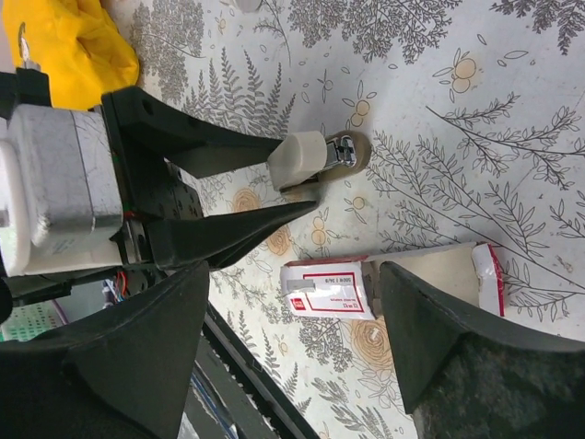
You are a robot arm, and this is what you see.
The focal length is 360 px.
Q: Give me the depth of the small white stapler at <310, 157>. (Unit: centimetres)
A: I'd say 20.1 centimetres.
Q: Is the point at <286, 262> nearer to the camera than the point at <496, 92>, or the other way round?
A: The point at <496, 92> is the nearer one.
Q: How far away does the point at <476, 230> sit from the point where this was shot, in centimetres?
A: Estimated at 18.2 centimetres.
